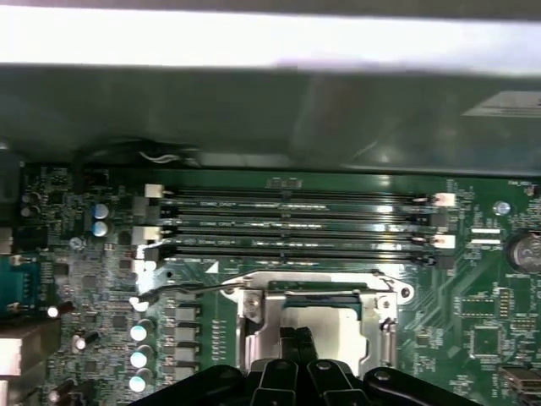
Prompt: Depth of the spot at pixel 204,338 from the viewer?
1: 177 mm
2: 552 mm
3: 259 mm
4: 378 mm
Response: 1

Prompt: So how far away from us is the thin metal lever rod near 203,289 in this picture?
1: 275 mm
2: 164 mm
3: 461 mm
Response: 2

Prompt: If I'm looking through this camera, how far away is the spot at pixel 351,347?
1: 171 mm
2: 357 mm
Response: 1

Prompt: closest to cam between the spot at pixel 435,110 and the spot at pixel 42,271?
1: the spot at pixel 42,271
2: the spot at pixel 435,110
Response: 2

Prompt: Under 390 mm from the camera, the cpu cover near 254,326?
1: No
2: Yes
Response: 2

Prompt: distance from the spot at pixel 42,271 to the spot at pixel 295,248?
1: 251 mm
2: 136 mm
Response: 2

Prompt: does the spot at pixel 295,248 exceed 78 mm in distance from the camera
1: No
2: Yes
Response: 2

